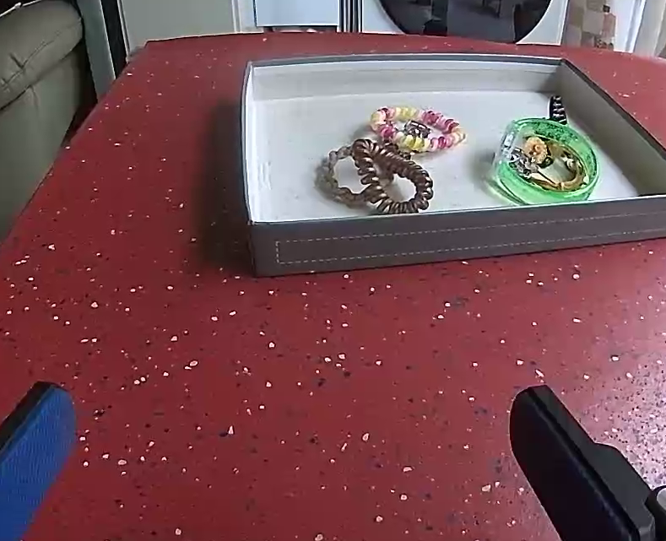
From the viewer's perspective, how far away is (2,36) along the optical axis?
0.768 m

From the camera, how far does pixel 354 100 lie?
0.417m

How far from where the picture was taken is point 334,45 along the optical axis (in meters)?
0.521

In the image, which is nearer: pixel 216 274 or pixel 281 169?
pixel 216 274

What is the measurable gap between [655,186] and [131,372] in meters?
0.363

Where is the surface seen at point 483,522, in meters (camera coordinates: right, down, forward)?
(0.060, 0.098, 0.182)

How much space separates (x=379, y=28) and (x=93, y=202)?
1.165 meters

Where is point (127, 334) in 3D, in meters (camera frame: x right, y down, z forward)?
(-0.103, 0.034, 0.248)

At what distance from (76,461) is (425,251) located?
0.201 meters

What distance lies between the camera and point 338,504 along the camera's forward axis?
0.620ft

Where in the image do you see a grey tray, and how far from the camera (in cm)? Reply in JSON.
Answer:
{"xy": [468, 241], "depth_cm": 27.5}

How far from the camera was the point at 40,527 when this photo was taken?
171mm

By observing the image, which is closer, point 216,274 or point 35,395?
point 35,395

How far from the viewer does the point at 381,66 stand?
413 mm

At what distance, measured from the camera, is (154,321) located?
253 millimetres

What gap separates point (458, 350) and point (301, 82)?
27.2 centimetres

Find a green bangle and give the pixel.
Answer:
(546, 170)

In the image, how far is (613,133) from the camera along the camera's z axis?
371 mm

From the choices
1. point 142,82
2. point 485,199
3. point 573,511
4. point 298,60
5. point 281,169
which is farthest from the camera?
point 142,82

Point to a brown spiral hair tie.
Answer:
[376, 180]

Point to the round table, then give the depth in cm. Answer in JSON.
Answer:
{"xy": [284, 351], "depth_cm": 24.2}
